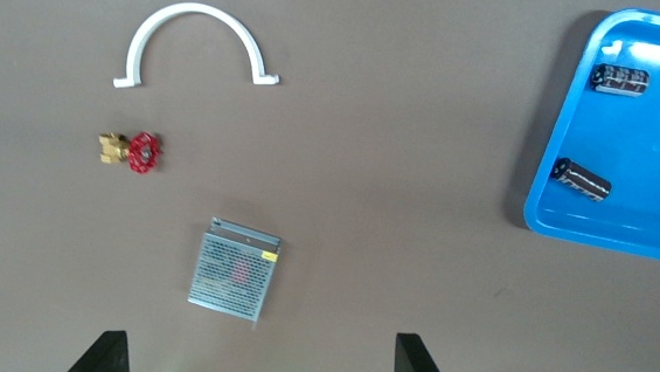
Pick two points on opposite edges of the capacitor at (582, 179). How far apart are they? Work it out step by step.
True size ≈ 7.0 cm
Edge pixels: (555, 165), (608, 194)
Size in pixels = √((608 - 555)² + (194 - 165)²) = 60 px
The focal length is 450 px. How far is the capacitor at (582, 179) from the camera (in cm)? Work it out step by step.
Distance = focal length · true size / size in pixels = 450 · 7.0 / 60 = 52.5 cm
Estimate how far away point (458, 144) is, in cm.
55.8
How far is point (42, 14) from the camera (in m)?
0.552
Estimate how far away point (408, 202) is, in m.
0.587
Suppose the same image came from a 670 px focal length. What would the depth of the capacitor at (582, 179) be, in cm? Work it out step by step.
Distance = focal length · true size / size in pixels = 670 · 7.0 / 60 = 78.2 cm
